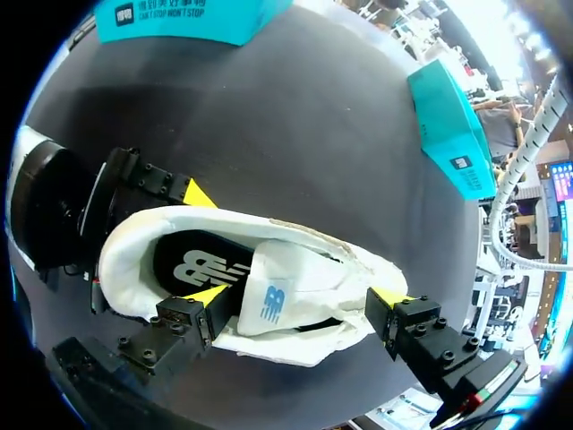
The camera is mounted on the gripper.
How far is the black insole near [192, 260] from where the picture was taken, in centimeters? Answer in JSON.
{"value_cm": 12.5}
Report the depth value at the spot at pixel [422, 260]. I need it in centimeters. Answer in JSON.
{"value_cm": 31.3}
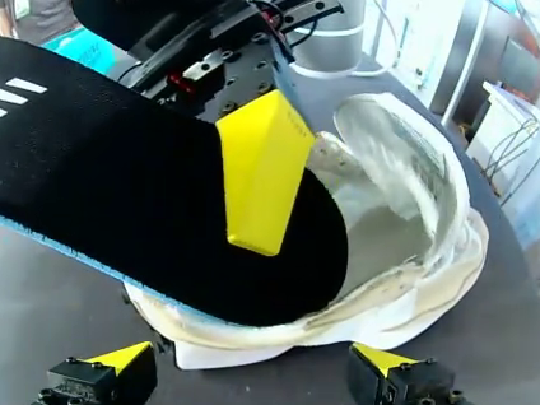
How far is the spot at pixel [203, 61] from where the picture was taken, in centimeters? Answer in JSON.
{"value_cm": 11.3}
Report the depth value at the spot at pixel [27, 287]. I need it in centimeters. Answer in JSON.
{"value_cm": 18.7}
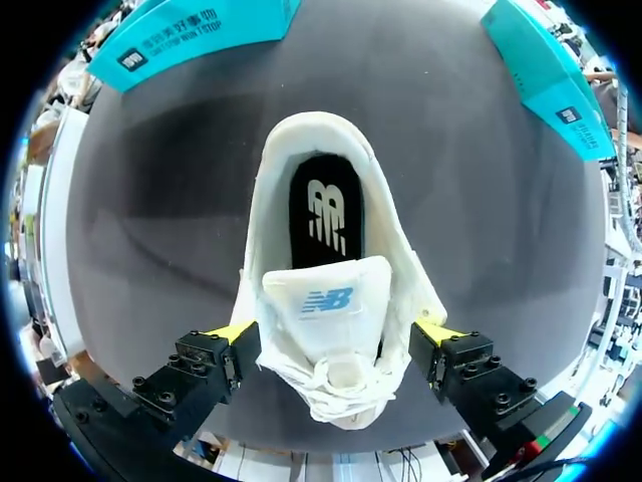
How far is the spot at pixel [240, 141] from where the picture was taken, in centimeters? Answer in JSON.
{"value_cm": 19.0}
Report the depth value at the spot at pixel [420, 117]. I need it in centimeters. Answer in JSON.
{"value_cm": 19.6}
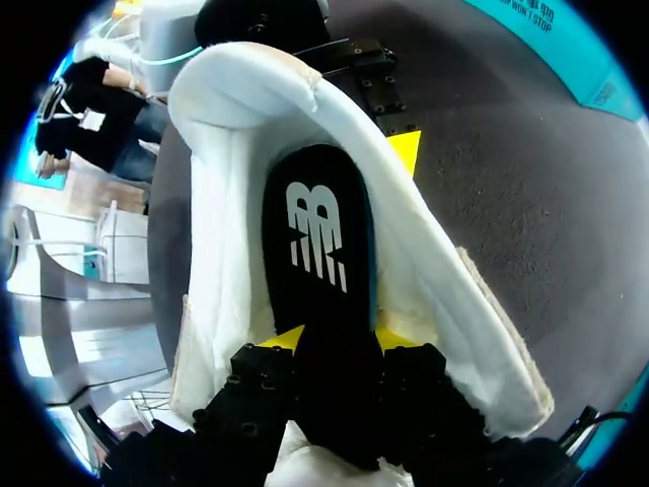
How far is the white emblem near [316, 234] from where the picture was taken, in centimeters? Answer in JSON.
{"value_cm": 10.5}
Report the depth value at the spot at pixel [175, 343]. I need it in centimeters. Answer in JSON.
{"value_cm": 21.2}
